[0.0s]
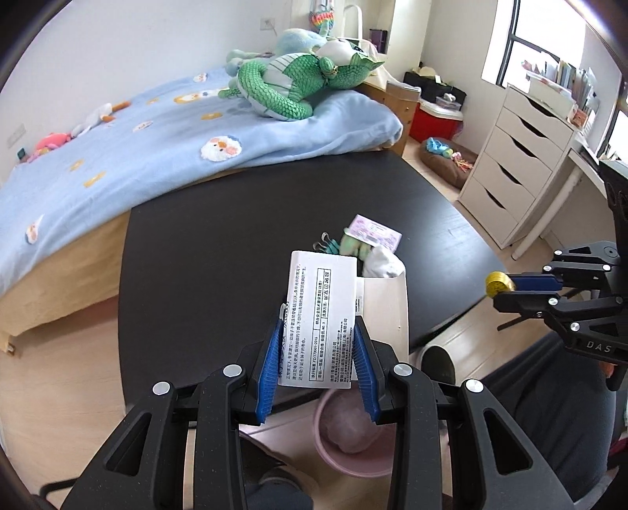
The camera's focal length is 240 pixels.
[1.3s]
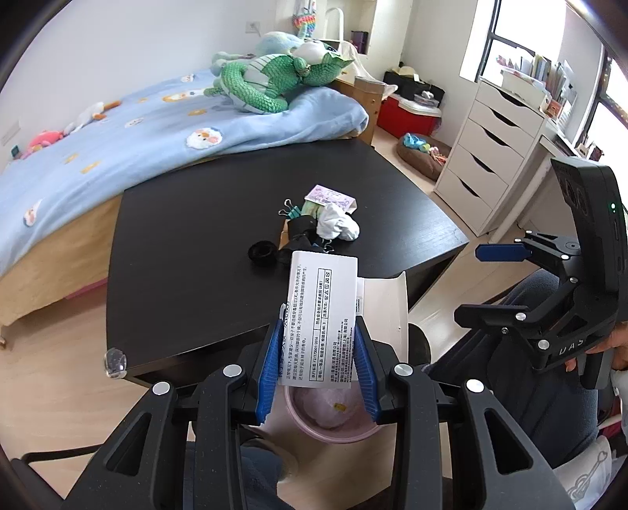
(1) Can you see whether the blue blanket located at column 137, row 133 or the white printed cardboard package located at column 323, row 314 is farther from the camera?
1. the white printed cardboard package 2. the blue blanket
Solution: 2
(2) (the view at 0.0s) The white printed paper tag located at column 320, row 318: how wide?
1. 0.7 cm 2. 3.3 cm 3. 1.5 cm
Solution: 2
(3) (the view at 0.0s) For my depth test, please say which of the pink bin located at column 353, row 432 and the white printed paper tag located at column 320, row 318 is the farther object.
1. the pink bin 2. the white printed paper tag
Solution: 1
